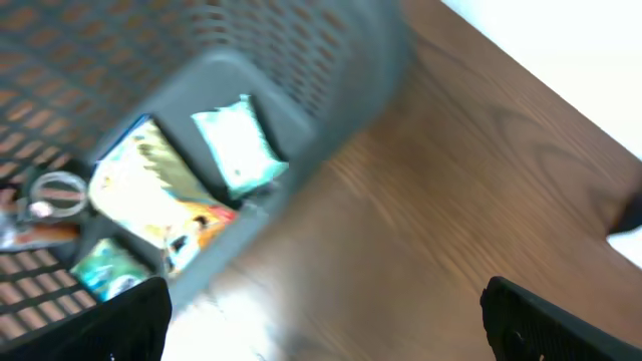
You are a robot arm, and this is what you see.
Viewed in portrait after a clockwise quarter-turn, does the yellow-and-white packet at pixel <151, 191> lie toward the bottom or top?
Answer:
Top
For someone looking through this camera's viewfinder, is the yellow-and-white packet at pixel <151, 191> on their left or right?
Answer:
Left
